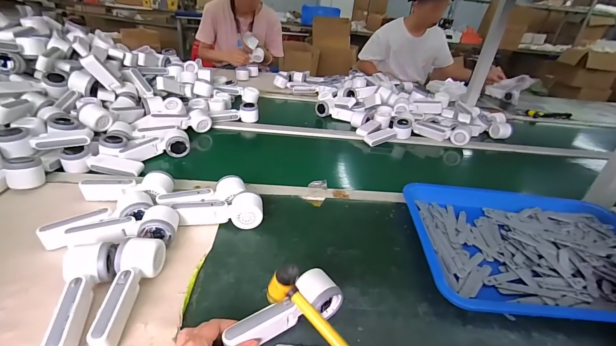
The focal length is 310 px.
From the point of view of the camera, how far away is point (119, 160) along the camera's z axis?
0.710m

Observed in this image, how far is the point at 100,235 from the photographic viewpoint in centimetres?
50.7

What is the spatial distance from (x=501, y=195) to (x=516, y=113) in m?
0.881

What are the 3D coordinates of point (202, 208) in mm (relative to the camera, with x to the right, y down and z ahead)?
(-197, 65, 573)

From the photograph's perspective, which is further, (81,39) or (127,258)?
(81,39)

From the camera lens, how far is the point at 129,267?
17.57 inches

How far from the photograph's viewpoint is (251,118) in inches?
40.41

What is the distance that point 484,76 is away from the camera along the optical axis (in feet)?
4.050

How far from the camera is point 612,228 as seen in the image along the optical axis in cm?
66.5

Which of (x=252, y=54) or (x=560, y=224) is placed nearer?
(x=560, y=224)

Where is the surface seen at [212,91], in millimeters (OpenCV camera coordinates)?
(-341, -292, 1098)

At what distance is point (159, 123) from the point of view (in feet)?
2.746

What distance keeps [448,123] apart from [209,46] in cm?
131.5

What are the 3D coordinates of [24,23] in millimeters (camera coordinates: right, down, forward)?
(-837, -443, 911)

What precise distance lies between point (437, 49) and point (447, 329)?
1.840m

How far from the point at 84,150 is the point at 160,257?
0.396 meters

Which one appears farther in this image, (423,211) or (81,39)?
(81,39)

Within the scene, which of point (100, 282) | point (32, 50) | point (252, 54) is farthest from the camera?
point (252, 54)

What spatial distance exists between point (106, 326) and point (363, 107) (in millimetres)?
997

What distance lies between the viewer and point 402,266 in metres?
0.546

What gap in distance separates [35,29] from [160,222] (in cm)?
85.3

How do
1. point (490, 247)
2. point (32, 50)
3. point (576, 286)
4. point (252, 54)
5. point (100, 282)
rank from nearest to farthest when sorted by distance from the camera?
point (100, 282) < point (576, 286) < point (490, 247) < point (32, 50) < point (252, 54)

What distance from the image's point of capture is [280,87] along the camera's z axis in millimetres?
1380
